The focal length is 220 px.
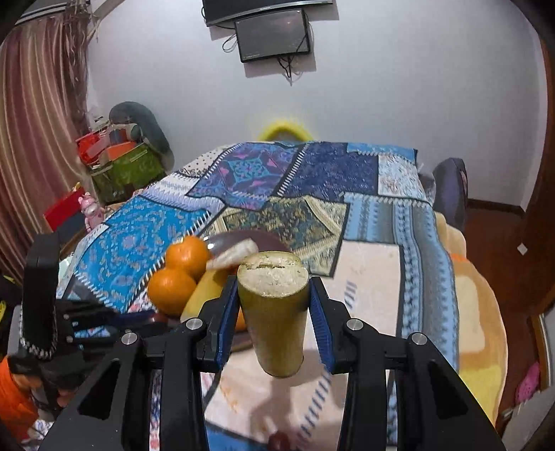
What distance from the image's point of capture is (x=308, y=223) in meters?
0.38

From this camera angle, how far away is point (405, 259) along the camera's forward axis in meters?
0.27

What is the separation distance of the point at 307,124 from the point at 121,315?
1305 mm

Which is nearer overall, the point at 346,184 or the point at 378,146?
the point at 346,184

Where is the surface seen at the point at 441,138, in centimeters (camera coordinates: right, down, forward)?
(103.1, -55.0, 101.4)

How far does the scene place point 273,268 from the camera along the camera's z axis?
0.352 feet

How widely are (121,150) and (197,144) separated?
1.864ft

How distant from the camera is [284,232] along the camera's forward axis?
37.0cm

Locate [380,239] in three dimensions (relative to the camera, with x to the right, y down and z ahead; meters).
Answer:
(0.162, 0.021, 0.318)

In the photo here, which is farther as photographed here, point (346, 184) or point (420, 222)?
point (346, 184)

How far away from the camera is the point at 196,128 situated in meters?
1.36

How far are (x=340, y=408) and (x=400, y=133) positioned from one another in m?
1.38

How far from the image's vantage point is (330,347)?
66 mm

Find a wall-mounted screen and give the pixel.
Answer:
[271,35]

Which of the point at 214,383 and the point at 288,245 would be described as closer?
the point at 214,383

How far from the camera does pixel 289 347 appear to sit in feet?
0.38

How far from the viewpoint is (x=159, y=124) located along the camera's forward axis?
137.5cm

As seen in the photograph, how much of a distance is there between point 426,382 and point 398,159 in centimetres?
51.8
